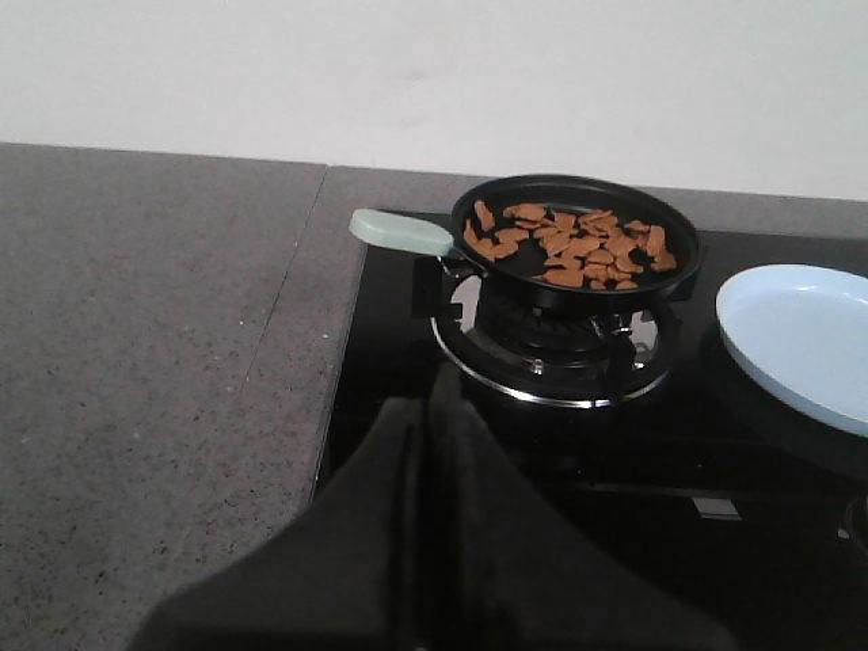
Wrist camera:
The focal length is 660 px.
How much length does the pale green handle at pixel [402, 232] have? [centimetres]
6.0 centimetres
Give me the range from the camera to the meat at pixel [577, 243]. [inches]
18.1 inches
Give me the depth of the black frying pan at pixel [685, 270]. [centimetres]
40.9 centimetres
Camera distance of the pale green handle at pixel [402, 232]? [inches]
14.6 inches
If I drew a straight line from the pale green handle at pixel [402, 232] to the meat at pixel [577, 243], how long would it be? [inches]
5.7 inches
